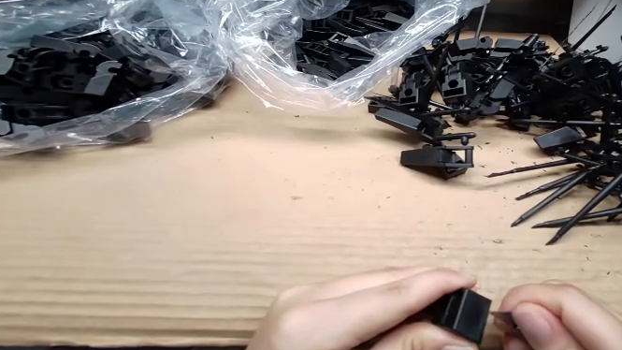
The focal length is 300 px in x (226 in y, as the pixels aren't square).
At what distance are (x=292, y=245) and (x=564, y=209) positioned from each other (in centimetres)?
18.1

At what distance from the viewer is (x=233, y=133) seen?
0.898 ft

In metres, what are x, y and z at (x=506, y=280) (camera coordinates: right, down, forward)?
(0.109, 0.079, 0.166)

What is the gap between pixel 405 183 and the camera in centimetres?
21.4

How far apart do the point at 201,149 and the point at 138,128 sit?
5.0cm

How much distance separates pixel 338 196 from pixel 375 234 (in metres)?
0.04

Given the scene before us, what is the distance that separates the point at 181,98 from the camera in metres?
0.24

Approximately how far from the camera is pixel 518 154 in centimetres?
21.1

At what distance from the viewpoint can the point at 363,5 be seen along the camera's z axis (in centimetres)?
33.0

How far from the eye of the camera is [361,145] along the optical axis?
0.24 metres

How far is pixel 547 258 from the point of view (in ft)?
0.55

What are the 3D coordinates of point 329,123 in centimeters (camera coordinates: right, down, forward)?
(1.5, -5.9, 26.4)

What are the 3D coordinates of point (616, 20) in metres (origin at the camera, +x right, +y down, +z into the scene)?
(0.321, -0.212, 0.210)

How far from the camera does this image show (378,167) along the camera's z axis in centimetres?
22.7

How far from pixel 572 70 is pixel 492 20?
364 mm

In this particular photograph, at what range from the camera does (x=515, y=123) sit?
22.1 cm

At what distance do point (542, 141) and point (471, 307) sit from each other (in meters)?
0.17
